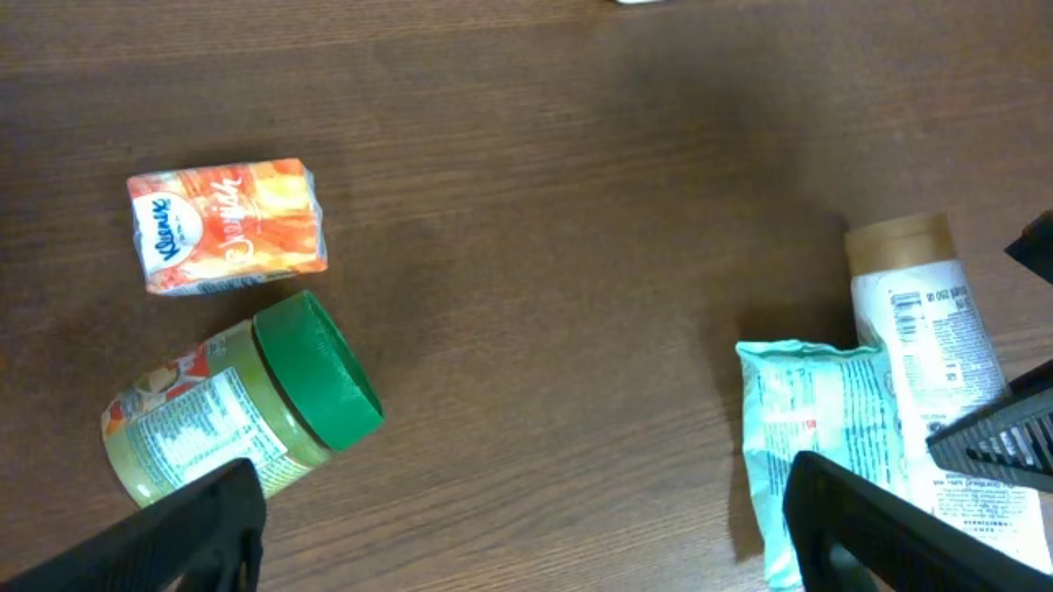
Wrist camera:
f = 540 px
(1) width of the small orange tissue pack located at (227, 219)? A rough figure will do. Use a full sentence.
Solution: The small orange tissue pack located at (227, 219) is approximately 5 centimeters in width.
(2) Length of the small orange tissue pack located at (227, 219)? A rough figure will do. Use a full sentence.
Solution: The longest visible dimension of the small orange tissue pack located at (227, 219) is 8 centimeters.
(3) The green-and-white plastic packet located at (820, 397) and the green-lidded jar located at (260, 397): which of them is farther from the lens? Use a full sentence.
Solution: Between the green-and-white plastic packet located at (820, 397) and the green-lidded jar located at (260, 397), the greater distance from the camera belongs to the green-and-white plastic packet.
